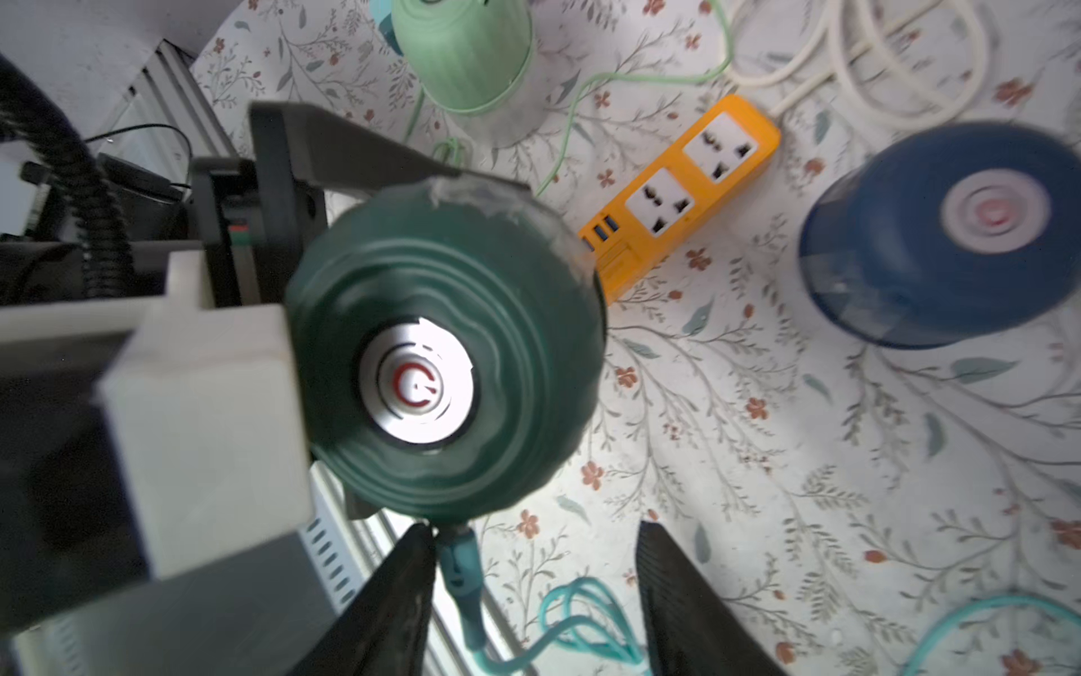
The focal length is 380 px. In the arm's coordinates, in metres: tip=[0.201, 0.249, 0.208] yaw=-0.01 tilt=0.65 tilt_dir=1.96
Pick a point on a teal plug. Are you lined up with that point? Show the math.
Teal plug: at (459, 565)
Going straight down, the gripper lands at: (613, 439)
Gap right in the picture ~ -0.019 m
Gap up in the picture ~ -0.005 m
Picture right, in the arm's axes = (cos(yaw), sin(yaw)) = (cos(-0.01), sin(-0.01)) = (1.000, -0.010)
Picture up, in the arm's axes = (-sin(yaw), cos(yaw)) = (0.010, 1.000)
Move = gap right * picture right + gap up * picture up = -0.019 * (1.000, -0.010) + (-0.005) * (0.010, 1.000) = (-0.019, -0.005) m
Target = tip + move = (0.201, 0.249) + (-0.019, -0.005) = (0.182, 0.244) m
Distance to move = sqrt((-0.019)**2 + (-0.005)**2) = 0.01965 m
Lined up (within 0.02 m)? 0.01965 < 0.02, so yes
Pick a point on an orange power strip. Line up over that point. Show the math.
Orange power strip: at (684, 193)
Going straight down, the gripper lands at: (613, 439)
Gap right in the picture ~ 0.054 m
Gap up in the picture ~ 0.158 m
Picture right, in the arm's axes = (cos(yaw), sin(yaw)) = (cos(-0.01), sin(-0.01)) = (1.000, -0.010)
Picture up, in the arm's axes = (-sin(yaw), cos(yaw)) = (0.010, 1.000)
Move = gap right * picture right + gap up * picture up = 0.054 * (1.000, -0.010) + 0.158 * (0.010, 1.000) = (0.056, 0.157) m
Target = tip + move = (0.201, 0.249) + (0.056, 0.157) = (0.257, 0.406) m
Distance to move = sqrt(0.056**2 + 0.157**2) = 0.167 m
Lined up to begin with (within 0.02 m)? 0.167 >= 0.02, so no
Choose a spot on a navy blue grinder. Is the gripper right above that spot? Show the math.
Navy blue grinder: at (947, 234)
Going straight down, the gripper lands at: (613, 439)
Gap right in the picture ~ 0.140 m
Gap up in the picture ~ 0.091 m
Picture right, in the arm's axes = (cos(yaw), sin(yaw)) = (cos(-0.01), sin(-0.01)) = (1.000, -0.010)
Picture up, in the arm's axes = (-sin(yaw), cos(yaw)) = (0.010, 1.000)
Move = gap right * picture right + gap up * picture up = 0.140 * (1.000, -0.010) + 0.091 * (0.010, 1.000) = (0.141, 0.090) m
Target = tip + move = (0.201, 0.249) + (0.141, 0.090) = (0.342, 0.339) m
Distance to move = sqrt(0.141**2 + 0.090**2) = 0.167 m
Lined up (within 0.02 m)? 0.167 >= 0.02, so no
